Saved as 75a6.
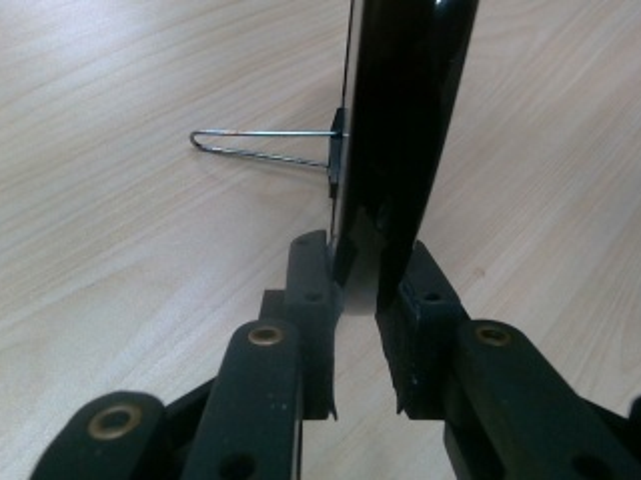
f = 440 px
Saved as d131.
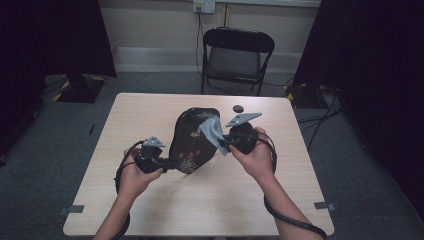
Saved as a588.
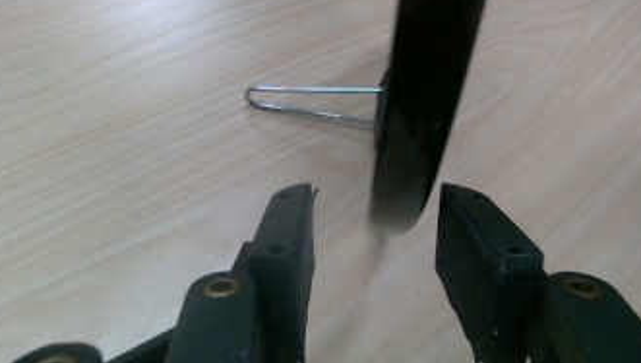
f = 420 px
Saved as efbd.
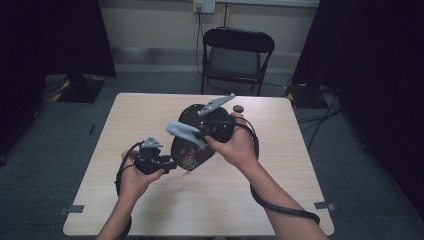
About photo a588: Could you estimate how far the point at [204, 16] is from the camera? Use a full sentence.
Looking through the camera, the point at [204, 16] is about 25.1cm away.
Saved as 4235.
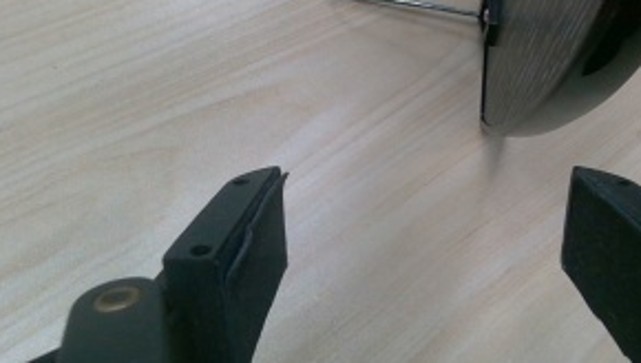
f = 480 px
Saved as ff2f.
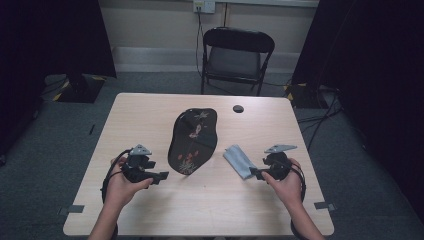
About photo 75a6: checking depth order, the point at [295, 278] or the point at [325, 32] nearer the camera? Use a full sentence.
Of the point at [295, 278] and the point at [325, 32], the camera is closer to the point at [295, 278].
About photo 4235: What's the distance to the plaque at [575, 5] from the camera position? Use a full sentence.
The z-distance from the camera to the plaque at [575, 5] is 8.6cm.
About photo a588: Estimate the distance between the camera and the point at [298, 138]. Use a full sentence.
As far as I can tell, the point at [298, 138] is 21.9cm from the camera.
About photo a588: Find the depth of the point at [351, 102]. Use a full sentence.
Seen from the camera, the point at [351, 102] lies at a depth of 23.7cm.
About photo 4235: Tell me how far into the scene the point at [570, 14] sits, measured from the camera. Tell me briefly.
The camera is separated from the point at [570, 14] by 8.7cm.
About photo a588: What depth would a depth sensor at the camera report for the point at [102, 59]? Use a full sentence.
Looking through the camera, the point at [102, 59] is about 22.3cm away.
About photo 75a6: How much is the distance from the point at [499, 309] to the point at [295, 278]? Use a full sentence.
Measured in 3D, the distance from the point at [499, 309] to the point at [295, 278] is 15.7cm.
